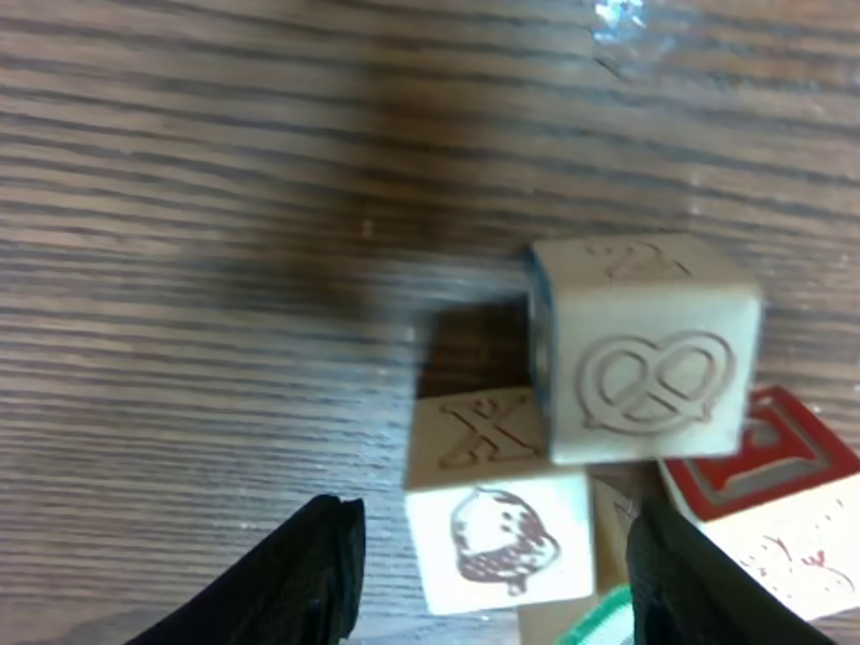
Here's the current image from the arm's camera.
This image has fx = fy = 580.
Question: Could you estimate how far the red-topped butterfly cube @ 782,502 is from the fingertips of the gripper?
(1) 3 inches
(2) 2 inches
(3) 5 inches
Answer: (2) 2 inches

